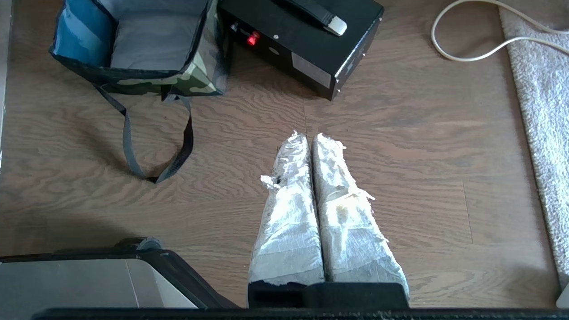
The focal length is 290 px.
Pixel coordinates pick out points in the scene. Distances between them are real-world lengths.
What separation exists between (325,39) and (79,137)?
0.607 m

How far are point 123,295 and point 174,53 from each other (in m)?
0.536

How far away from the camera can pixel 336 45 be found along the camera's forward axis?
51.4 centimetres

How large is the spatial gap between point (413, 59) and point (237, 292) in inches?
24.89

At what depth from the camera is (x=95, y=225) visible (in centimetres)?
64.3

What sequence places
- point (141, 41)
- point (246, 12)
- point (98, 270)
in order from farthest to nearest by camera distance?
1. point (141, 41)
2. point (246, 12)
3. point (98, 270)

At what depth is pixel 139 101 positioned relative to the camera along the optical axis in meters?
0.685

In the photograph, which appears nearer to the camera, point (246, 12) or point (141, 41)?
point (246, 12)

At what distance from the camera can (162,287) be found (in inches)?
14.72

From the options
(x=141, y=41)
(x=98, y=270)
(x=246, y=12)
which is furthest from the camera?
(x=141, y=41)

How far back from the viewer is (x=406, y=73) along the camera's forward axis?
2.104 feet

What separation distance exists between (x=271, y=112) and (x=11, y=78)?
66.8cm

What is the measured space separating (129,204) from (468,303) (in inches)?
28.99

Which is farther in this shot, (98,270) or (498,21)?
(498,21)

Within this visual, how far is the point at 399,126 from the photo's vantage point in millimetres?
624

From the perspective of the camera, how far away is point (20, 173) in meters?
0.677

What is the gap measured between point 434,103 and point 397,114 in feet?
0.273

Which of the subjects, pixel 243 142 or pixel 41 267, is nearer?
pixel 41 267

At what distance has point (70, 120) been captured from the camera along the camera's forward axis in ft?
2.263

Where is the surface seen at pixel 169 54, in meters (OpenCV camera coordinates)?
(-0.277, -0.253, 0.689)

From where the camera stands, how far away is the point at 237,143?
0.649 m

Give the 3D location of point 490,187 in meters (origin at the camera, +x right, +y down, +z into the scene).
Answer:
(0.423, 0.056, 0.590)

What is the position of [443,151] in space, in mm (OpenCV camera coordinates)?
(333, -17, 608)
